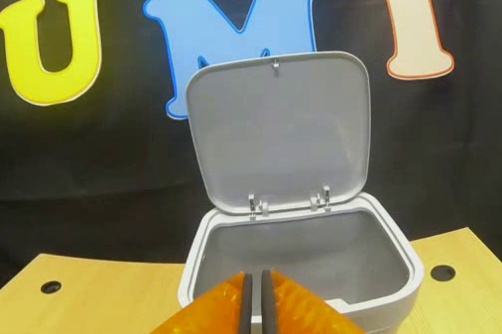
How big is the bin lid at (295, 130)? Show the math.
Real span ≈ 20.7 cm
Edges: (193, 140), (369, 124)
Span in the image = √((369 − 193)² + (140 − 124)²) = 177 px
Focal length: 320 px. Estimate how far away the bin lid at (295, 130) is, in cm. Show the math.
Depth = focal length × real span / span in the image = 320 × 20.7 / 177 = 37.4 cm
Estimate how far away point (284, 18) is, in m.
0.58
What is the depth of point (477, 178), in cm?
65.8
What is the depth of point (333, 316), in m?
0.10
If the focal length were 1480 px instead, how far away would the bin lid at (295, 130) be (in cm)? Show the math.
Depth = focal length × real span / span in the image = 1480 × 20.7 / 177 = 173.1 cm
